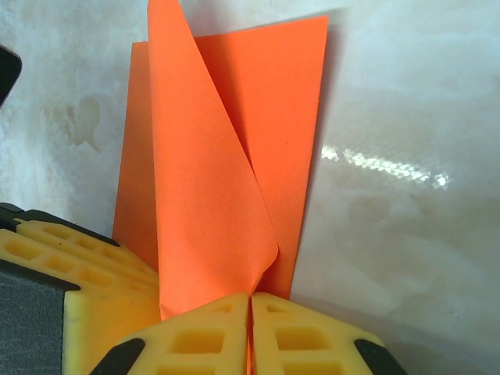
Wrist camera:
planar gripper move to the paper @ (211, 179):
0.5in to the left; 1.4in up
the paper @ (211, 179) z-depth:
3.6in
